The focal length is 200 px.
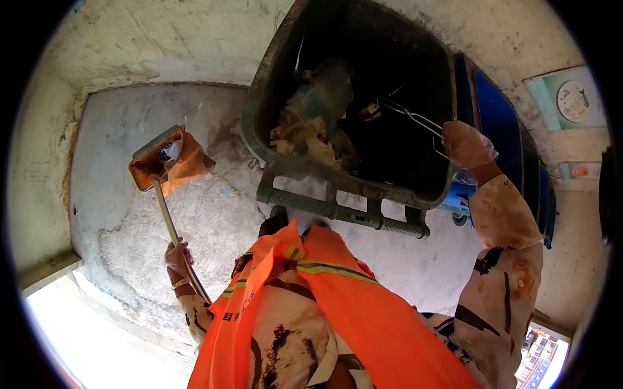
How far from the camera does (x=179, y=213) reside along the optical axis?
123.9cm

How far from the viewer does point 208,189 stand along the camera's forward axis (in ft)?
4.207

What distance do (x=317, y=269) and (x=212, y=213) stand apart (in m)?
1.195

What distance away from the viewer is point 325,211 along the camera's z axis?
0.362 meters

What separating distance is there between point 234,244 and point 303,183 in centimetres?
66.0

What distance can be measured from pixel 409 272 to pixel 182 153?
207.1 centimetres

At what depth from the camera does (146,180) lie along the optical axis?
659mm

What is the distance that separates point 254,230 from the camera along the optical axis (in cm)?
136.8

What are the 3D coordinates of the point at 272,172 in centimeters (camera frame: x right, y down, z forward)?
(-7.5, -4.5, 37.3)

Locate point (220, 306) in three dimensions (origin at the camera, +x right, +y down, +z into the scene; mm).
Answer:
(-181, 221, 325)

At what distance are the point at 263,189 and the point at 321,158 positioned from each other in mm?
457

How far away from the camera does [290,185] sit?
55.87 inches

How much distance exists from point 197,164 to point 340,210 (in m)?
0.812

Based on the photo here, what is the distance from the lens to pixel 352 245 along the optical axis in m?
1.589

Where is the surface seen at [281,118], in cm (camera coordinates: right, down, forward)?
(-11.6, -30.0, 72.6)

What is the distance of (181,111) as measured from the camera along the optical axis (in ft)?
3.842

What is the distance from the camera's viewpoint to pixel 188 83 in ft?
3.856

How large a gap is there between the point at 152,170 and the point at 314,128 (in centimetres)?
94.3
